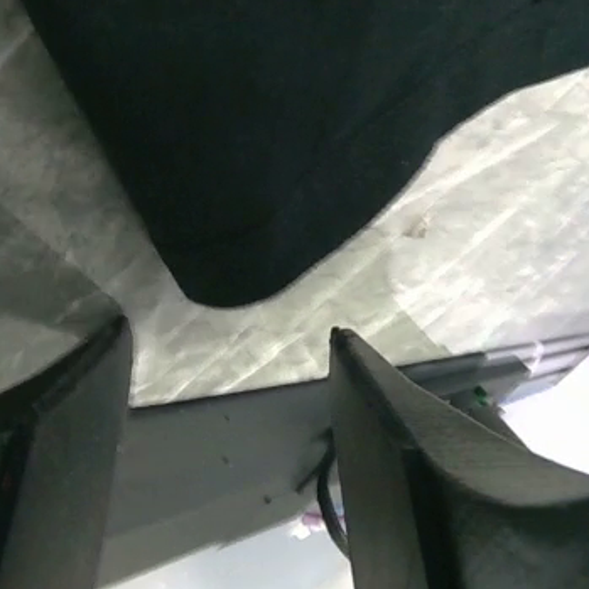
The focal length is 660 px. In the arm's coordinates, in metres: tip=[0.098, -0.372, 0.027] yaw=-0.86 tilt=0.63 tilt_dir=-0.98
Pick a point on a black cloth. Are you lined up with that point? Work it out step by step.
Black cloth: pixel (269, 22)
Where the gripper would land if lowered vertically: (193, 289)
Gap right in the picture ≈ 0.016 m
Gap up in the picture ≈ 0.069 m
Picture right, in the arm's axes = (cos(yaw), sin(yaw)) = (cos(-0.86), sin(-0.86)) = (0.652, -0.758)
Picture up, in the arm's axes = (-sin(yaw), cos(yaw)) = (0.758, 0.652)
Move = gap right × picture right + gap up × picture up = 0.016 × (0.652, -0.758) + 0.069 × (0.758, 0.652) = (0.063, 0.033) m
Target = tip + move = (0.098, -0.372) + (0.063, 0.033) = (0.161, -0.339) m
Length of the move = √(0.063² + 0.033²) = 0.071 m
Lined up (within 0.02 m)? 0.071 ≥ 0.02, so no
